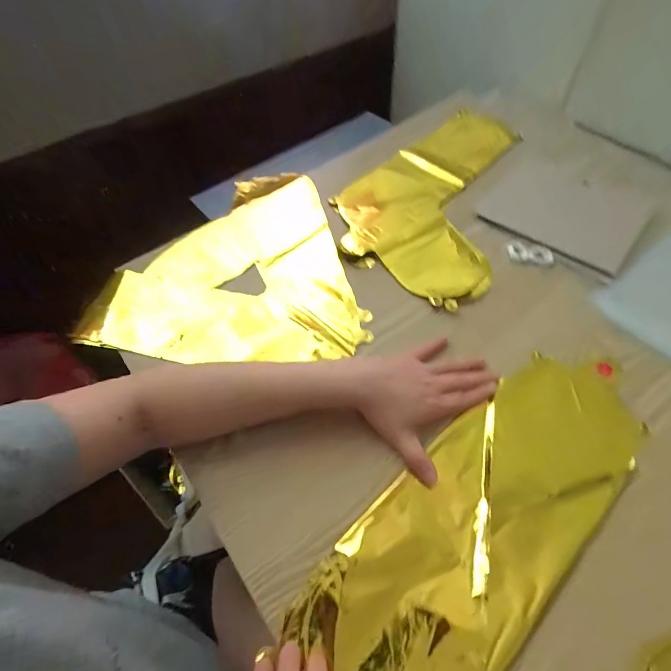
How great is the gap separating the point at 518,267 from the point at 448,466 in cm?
28.2

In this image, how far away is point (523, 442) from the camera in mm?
340

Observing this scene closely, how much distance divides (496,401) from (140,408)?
0.328 meters

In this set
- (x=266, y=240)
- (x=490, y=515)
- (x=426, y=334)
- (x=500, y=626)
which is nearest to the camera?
(x=500, y=626)

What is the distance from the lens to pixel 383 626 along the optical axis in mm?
268

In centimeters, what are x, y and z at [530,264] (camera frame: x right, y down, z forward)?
(25.1, -9.1, 46.7)

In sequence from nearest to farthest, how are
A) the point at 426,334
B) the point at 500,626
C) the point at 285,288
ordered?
the point at 500,626 < the point at 426,334 < the point at 285,288

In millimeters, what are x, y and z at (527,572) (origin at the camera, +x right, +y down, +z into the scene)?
(150, 185, 283)

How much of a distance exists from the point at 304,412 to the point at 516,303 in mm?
289

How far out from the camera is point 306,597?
0.933ft

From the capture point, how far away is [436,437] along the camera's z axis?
34.4 centimetres

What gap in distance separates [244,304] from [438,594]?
1.179ft

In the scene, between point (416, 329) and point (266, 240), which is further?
point (266, 240)

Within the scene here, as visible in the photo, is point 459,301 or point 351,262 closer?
point 459,301

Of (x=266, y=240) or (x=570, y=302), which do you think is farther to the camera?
(x=266, y=240)

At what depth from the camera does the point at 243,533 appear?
0.306m

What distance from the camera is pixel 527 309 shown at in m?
0.435

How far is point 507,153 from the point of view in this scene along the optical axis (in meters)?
0.603

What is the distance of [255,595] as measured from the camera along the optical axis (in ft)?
0.938

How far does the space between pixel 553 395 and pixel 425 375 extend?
0.419 feet

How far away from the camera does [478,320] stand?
426 millimetres

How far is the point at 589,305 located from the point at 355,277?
10.98 inches

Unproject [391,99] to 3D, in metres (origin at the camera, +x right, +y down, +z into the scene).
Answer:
(0.136, -0.575, 0.886)
